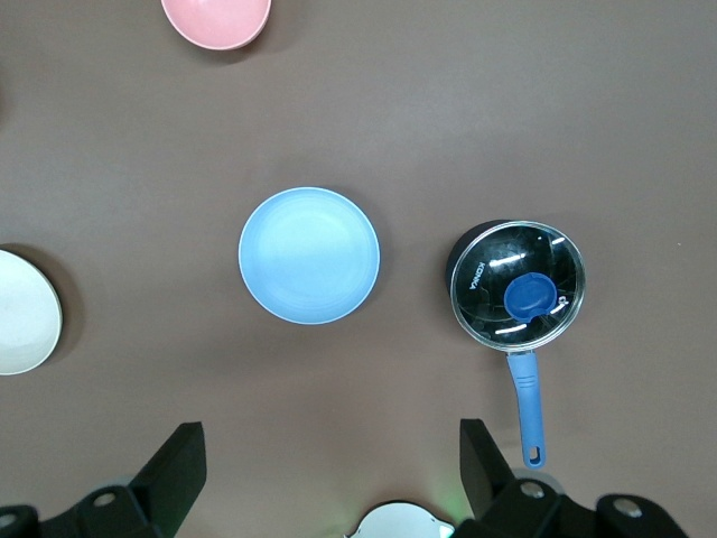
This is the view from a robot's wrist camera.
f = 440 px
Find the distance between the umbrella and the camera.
Not found
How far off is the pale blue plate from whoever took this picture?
62.8 cm
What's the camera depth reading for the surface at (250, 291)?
64.5 cm
